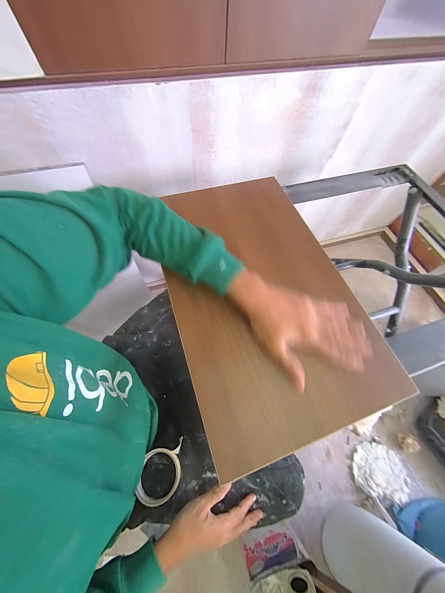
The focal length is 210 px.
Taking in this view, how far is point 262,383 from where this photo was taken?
289 mm

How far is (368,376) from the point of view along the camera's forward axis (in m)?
0.296

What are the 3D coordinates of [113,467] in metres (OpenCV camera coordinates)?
(-0.150, 0.236, 0.284)

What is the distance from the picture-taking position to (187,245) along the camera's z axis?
0.298m

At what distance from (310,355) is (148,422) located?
1.222 ft

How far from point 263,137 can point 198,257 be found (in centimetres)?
47.2

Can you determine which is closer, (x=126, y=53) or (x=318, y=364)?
(x=318, y=364)

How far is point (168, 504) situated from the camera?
40.5 centimetres

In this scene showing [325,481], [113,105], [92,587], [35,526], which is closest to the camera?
[35,526]

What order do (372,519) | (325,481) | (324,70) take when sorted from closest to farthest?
1. (324,70)
2. (372,519)
3. (325,481)

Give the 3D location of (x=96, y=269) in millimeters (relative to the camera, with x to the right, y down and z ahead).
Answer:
(-163, -35, 265)

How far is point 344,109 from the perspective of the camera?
0.546 m

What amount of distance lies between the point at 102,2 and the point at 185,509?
87.4 cm

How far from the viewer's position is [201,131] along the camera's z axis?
491mm

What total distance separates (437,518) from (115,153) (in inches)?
53.22

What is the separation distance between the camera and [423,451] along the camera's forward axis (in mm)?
720

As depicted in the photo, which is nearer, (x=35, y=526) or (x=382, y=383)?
(x=35, y=526)

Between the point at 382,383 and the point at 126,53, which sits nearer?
the point at 382,383

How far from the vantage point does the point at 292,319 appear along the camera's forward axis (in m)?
0.301

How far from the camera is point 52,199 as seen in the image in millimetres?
229

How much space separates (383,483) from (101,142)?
4.121ft

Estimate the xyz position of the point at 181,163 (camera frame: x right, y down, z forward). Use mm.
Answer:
(-107, -348, 539)

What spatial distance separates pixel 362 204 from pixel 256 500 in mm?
1115
